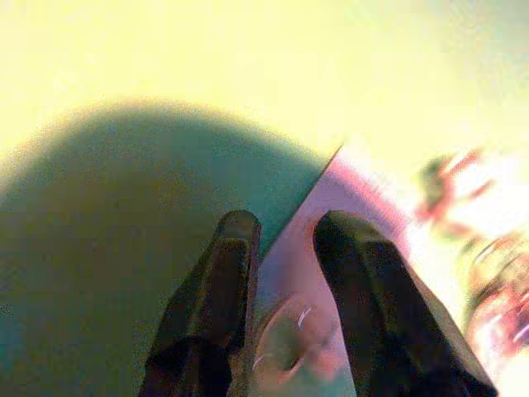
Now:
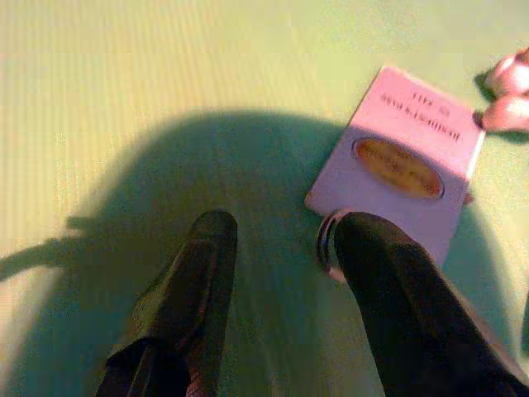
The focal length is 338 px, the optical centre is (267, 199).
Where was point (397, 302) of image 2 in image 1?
on the gripper
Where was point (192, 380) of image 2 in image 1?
on the gripper
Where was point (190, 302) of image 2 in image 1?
on the gripper
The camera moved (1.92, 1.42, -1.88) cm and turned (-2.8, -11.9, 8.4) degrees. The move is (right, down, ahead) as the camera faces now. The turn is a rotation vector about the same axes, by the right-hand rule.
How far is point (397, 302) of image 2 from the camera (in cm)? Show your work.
In image 1: it moves with the camera, so can't triangulate
Depth: about 6.8 cm
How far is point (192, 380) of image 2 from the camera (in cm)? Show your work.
In image 1: it moves with the camera, so can't triangulate
Depth: about 6.0 cm
